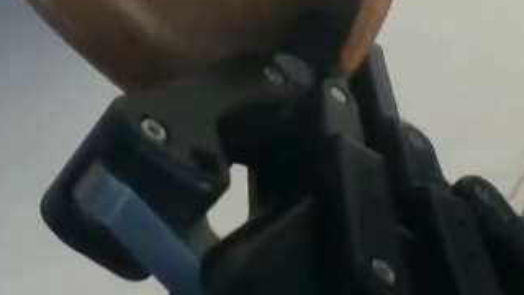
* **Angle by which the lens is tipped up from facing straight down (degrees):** 53°
